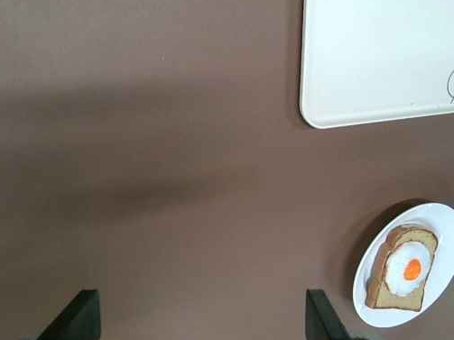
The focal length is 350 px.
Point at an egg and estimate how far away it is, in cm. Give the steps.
Pixel: (408, 264)
Opposite edges: (387, 286), (426, 248)
Size in pixels = √((426 - 387)² + (286 - 248)²) = 54 px
Real size ≈ 8.7 cm
Distance from the camera = focal length × real size / size in pixels = 350 × 8.7 / 54 = 56.4 cm
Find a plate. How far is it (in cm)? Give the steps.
Pixel: (438, 217)
Opposite edges: (366, 321), (451, 208)
Size in pixels = √((451 - 366)² + (321 - 208)²) = 141 px
Real size ≈ 21.9 cm
Distance from the camera = focal length × real size / size in pixels = 350 × 21.9 / 141 = 54.4 cm
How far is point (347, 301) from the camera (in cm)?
56.2
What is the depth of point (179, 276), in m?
0.428
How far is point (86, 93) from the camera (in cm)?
32.7
